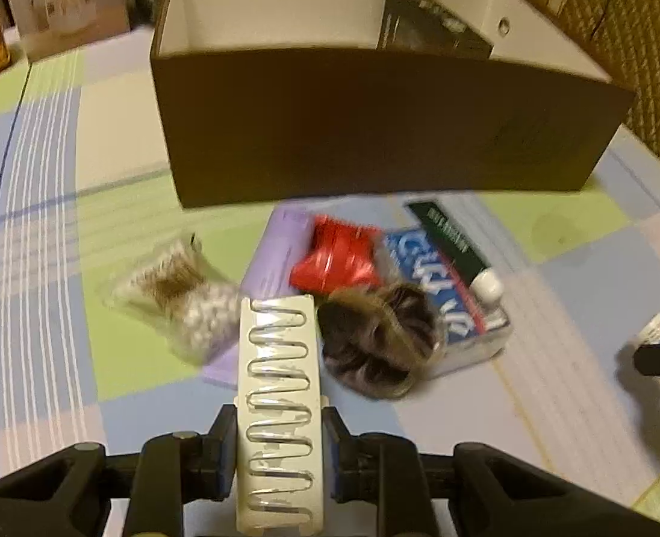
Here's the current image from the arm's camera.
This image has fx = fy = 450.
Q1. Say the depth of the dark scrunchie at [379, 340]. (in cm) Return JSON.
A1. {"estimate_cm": 19.6}

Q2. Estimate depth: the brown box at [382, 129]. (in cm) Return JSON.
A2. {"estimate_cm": 27.1}

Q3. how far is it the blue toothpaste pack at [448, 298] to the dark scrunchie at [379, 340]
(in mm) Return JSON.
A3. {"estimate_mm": 59}

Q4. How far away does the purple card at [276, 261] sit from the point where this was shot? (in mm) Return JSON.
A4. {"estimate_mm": 245}

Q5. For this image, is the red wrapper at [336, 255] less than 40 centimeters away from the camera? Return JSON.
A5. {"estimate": true}

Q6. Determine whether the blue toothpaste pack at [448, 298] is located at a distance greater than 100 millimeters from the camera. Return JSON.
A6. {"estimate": true}

